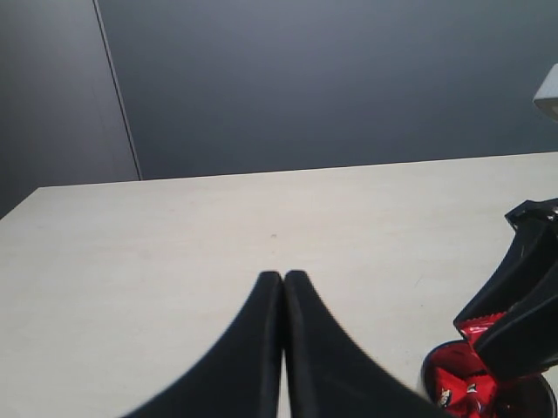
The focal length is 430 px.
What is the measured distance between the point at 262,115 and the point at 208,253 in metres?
0.498

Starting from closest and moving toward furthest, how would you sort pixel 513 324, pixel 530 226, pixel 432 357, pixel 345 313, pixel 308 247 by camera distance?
1. pixel 513 324
2. pixel 530 226
3. pixel 432 357
4. pixel 345 313
5. pixel 308 247

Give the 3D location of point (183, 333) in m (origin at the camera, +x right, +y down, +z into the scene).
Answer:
(-0.088, 0.136, 0.406)

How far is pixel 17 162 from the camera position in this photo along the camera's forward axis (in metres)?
0.991

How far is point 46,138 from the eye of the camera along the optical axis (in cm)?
97.3

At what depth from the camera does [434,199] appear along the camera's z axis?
0.611 m

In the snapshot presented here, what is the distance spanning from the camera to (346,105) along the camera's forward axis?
94.7cm

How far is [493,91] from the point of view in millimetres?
936

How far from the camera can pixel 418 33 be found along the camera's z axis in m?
0.878

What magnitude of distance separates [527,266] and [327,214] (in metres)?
0.370

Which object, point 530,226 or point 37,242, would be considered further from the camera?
point 37,242

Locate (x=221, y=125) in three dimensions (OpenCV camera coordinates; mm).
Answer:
(-127, -145, 970)

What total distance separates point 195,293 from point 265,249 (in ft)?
0.348

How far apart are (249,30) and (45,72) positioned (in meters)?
0.438

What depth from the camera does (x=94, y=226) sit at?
607mm

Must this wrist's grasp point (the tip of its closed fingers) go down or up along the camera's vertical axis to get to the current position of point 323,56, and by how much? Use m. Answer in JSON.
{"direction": "up", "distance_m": 0.310}

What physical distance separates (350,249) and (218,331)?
0.614ft

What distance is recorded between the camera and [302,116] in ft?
3.132

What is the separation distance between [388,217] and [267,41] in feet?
1.607

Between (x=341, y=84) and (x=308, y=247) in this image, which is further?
(x=341, y=84)

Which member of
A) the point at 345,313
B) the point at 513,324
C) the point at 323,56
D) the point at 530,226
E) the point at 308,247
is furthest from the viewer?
the point at 323,56

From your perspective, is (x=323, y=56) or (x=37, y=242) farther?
(x=323, y=56)

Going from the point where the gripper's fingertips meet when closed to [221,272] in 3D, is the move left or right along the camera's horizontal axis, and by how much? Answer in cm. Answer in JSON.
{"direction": "left", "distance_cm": 6.5}

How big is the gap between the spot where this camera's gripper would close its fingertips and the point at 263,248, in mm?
410

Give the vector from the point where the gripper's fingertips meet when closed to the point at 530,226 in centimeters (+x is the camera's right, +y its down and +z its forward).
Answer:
(13.8, -1.1, 12.0)

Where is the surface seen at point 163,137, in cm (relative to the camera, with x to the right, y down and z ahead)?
(-26.0, -12.0, 98.1)

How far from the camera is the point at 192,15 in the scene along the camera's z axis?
2.828ft
